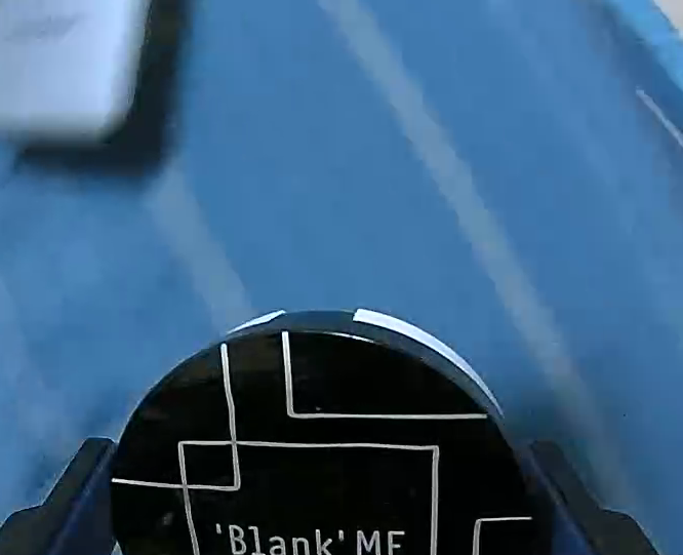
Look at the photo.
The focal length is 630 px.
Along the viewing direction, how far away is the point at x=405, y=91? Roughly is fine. approximately 158 mm
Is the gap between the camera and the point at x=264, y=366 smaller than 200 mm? yes
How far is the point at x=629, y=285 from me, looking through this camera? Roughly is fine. approximately 154 mm
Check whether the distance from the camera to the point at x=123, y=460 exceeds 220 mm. no
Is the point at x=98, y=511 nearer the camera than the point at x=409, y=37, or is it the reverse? the point at x=98, y=511
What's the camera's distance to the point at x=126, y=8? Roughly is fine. approximately 138 mm
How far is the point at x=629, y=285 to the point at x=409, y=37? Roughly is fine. approximately 87 mm
